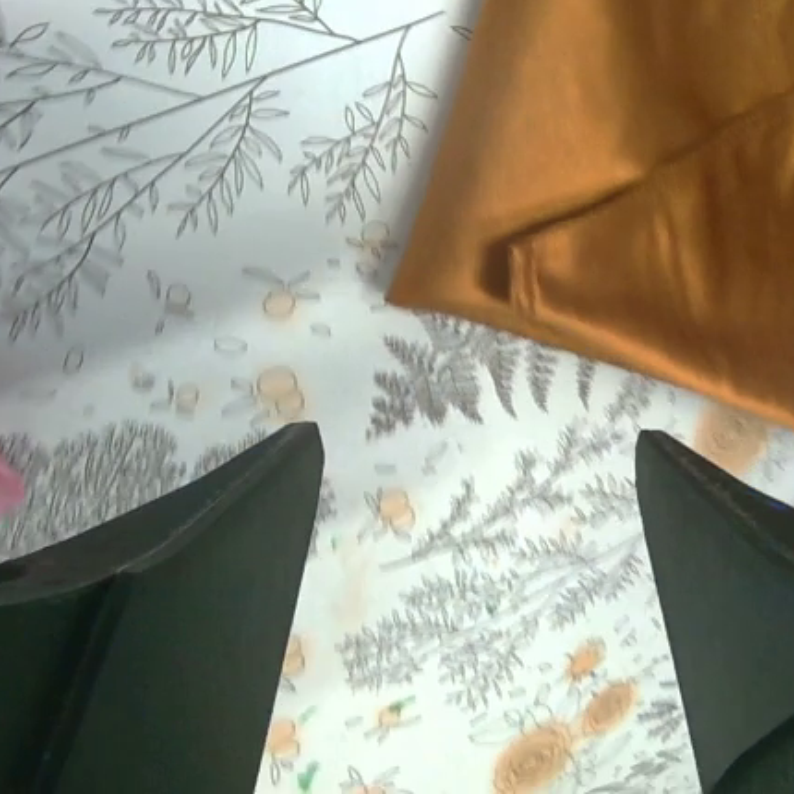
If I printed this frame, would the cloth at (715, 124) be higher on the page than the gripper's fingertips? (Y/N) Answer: Y
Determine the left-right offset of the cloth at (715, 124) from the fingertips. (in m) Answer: Right by 0.078 meters
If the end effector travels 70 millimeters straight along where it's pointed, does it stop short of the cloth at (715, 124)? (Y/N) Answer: Y
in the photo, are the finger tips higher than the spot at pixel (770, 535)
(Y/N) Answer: Y
